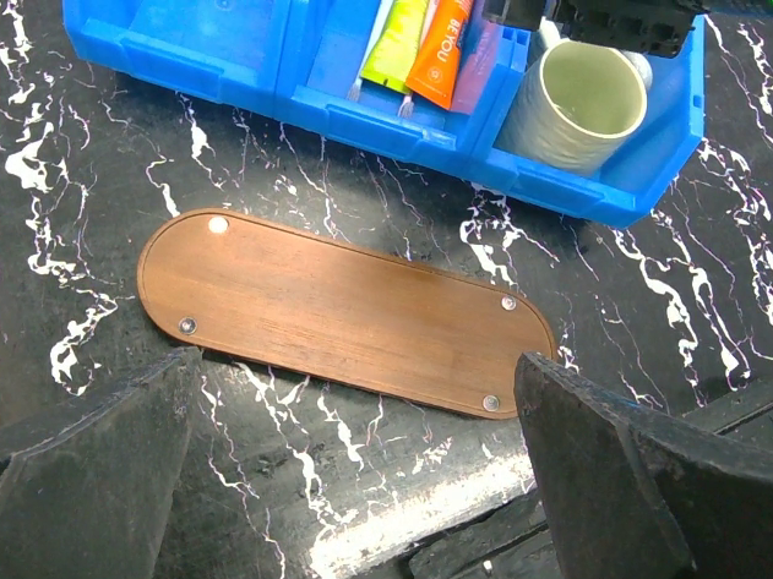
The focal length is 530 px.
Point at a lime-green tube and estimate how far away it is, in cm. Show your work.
Pixel: (390, 61)
Endpoints: (381, 35), (418, 47)
Size in the image = √((418 − 381)² + (47 − 35)²) = 39 px
Actual size ≈ 3.4 cm
Depth = focal length × actual size / size in the image = 530 × 3.4 / 39 = 46.2 cm
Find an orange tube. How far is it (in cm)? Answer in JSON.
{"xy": [433, 72], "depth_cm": 46.0}
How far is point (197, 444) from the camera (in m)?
0.36
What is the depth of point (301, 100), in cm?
38.7
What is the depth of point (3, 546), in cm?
6.8
